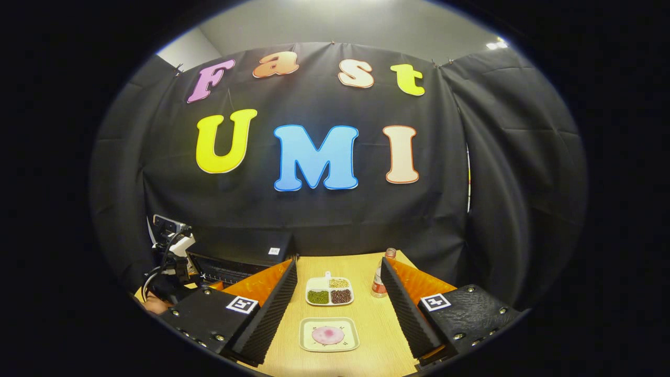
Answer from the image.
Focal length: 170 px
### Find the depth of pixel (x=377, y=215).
723 millimeters

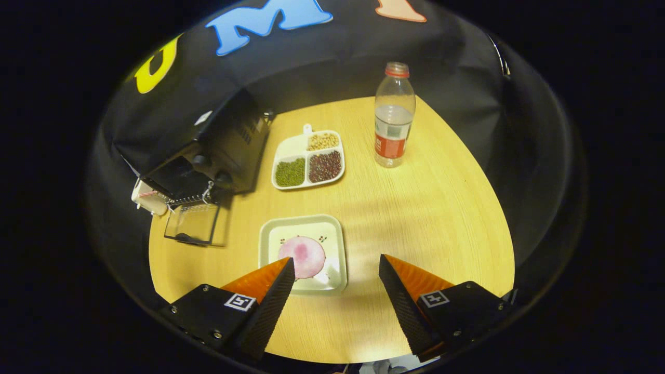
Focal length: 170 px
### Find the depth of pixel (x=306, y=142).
367 millimeters

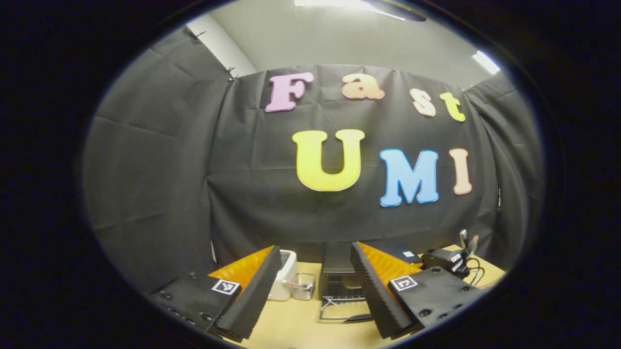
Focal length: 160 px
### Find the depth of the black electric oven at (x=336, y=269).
385 millimeters

